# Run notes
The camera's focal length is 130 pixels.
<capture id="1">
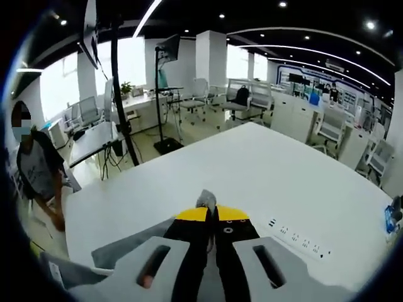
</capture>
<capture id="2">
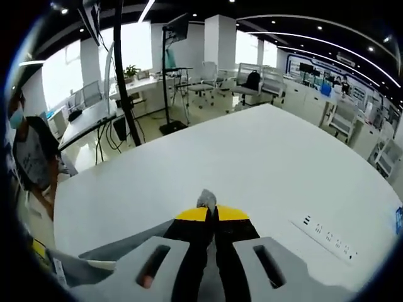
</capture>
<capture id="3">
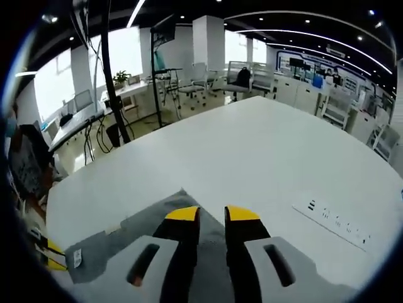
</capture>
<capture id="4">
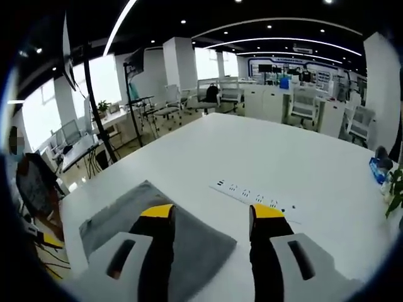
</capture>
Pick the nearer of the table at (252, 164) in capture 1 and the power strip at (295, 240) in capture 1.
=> power strip
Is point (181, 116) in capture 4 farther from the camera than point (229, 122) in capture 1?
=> Yes.
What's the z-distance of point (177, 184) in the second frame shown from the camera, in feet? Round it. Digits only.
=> 1
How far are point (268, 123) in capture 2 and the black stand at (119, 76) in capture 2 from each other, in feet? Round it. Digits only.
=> 2
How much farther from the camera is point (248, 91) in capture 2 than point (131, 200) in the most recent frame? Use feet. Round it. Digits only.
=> 6
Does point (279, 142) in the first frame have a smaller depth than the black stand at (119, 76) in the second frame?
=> No.
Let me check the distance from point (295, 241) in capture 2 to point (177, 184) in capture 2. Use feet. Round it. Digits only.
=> 1
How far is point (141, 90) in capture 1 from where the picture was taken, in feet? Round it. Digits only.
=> 8
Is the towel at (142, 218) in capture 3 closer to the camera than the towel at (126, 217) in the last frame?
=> Yes.
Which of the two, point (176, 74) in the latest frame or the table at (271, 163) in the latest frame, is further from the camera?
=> point (176, 74) in the latest frame
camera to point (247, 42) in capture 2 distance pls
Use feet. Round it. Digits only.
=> 13
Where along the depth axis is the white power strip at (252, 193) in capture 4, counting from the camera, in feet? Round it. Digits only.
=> 1
